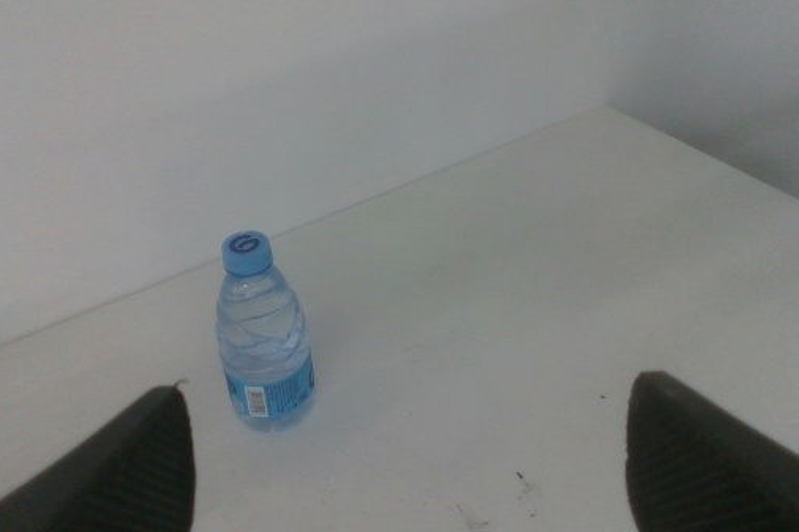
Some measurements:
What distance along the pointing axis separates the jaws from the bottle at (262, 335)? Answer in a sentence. The approach depth from the fingertips to the bottle at (262, 335) is about 0.327 metres.
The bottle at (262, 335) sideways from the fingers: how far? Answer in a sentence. To be in line with the bottle at (262, 335), the fingertips should slide 0.087 metres left.
